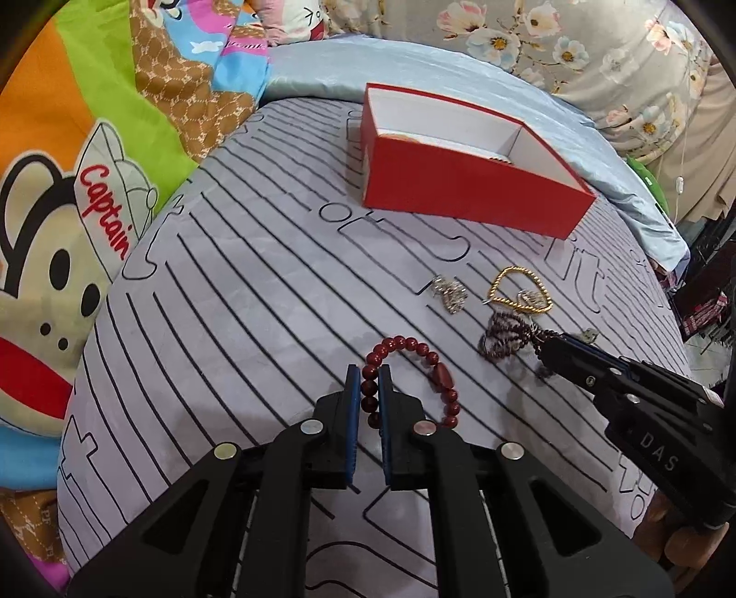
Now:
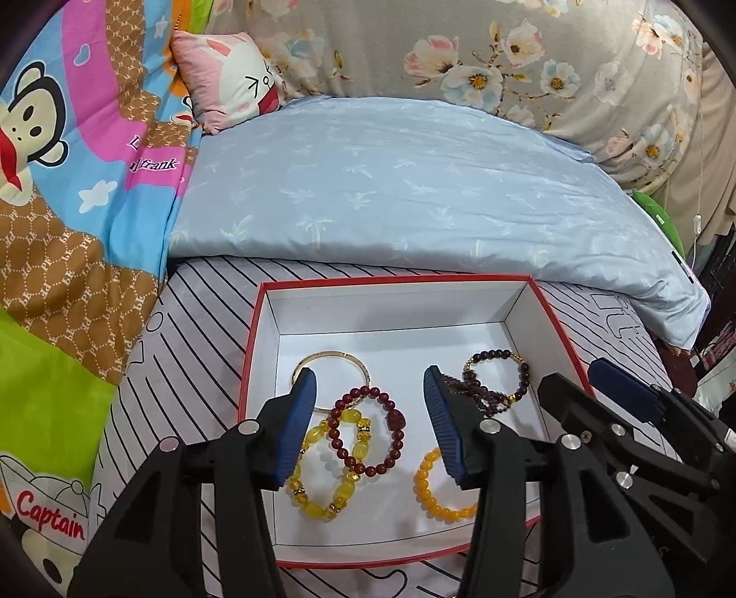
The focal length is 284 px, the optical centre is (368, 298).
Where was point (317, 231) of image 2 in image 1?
hidden
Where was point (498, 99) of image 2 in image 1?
[515, 60]
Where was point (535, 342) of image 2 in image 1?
[530, 158]
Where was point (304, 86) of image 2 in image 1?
[348, 25]
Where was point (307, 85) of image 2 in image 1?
[350, 25]
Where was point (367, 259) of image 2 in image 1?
hidden
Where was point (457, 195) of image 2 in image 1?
[476, 98]
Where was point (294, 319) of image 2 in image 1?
[378, 113]
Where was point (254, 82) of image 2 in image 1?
[310, 13]
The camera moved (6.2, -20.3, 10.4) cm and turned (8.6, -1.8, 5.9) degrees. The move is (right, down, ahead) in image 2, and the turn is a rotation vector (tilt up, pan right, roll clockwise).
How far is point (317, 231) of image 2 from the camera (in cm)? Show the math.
Same point in image 1: hidden, so can't triangulate
Estimated depth ≈ 28.8 cm
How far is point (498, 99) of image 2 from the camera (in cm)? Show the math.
Same point in image 1: (515, 60)
Lens distortion: too large to triangulate
Estimated depth ≈ 74.7 cm
